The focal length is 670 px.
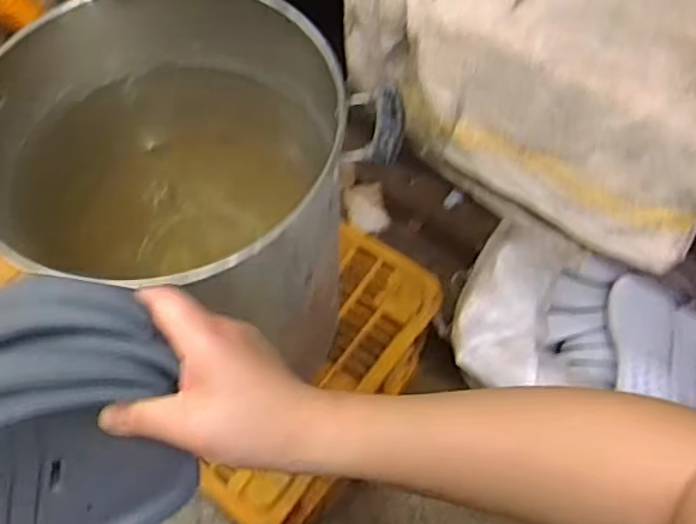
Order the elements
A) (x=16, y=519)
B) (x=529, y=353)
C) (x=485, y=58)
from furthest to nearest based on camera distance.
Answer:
(x=529, y=353), (x=485, y=58), (x=16, y=519)

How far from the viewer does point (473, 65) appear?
0.64m

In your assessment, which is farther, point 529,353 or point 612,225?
point 529,353

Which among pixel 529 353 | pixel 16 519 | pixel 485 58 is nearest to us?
pixel 16 519

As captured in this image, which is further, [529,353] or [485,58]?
[529,353]

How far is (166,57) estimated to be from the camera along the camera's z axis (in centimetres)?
81.2

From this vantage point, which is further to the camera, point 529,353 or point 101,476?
point 529,353

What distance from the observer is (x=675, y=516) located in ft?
1.07

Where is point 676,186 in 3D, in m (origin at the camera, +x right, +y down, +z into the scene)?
(0.278, -0.066, 0.599)

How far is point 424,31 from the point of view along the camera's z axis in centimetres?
63.7

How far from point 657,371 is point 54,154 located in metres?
0.99

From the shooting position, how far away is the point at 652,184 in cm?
61.8

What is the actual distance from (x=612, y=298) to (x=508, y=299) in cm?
35.5

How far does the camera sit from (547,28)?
1.987 ft

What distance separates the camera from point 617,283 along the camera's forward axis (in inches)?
48.01

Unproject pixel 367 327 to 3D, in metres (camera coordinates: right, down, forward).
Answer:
(0.027, 0.100, 1.069)

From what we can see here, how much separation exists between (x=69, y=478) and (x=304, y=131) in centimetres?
55.2

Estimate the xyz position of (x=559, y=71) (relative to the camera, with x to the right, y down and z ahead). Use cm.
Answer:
(18.3, -16.8, 59.6)

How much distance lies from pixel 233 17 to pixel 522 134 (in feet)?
1.19

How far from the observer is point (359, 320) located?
1.08 metres

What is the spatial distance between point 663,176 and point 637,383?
26.10 inches

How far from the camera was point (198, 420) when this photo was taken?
1.138 feet

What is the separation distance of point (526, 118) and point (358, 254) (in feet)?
1.65
